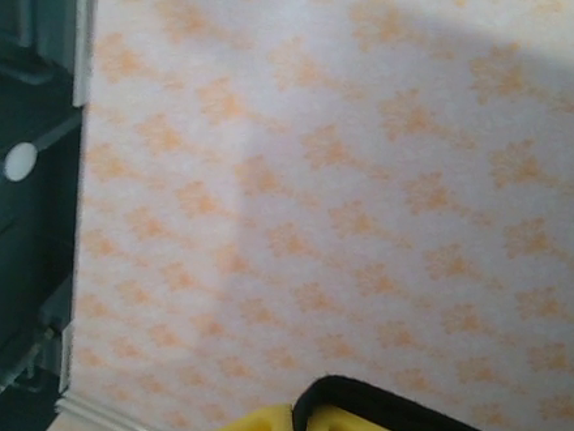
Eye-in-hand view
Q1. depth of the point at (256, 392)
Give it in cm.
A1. Roughly 82.5cm.

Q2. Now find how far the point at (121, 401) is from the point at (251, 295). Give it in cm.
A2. Looks like 42.4cm.

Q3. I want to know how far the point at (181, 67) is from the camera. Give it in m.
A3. Close to 0.550m.

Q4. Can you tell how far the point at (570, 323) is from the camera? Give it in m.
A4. Depth: 0.585m.

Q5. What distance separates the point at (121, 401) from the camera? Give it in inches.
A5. The depth is 37.3in.

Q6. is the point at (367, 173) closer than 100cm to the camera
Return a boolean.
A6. True

